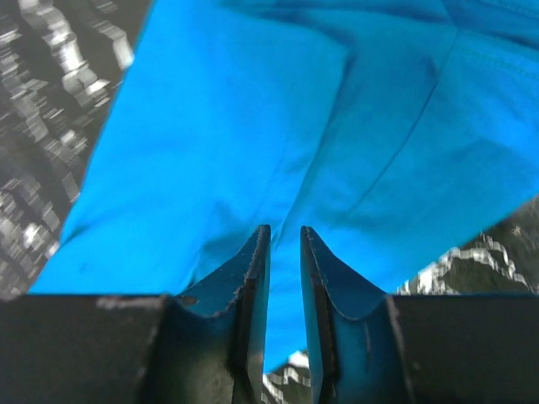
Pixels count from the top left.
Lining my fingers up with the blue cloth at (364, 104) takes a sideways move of four centimetres to the right.
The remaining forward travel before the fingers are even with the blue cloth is eight centimetres.
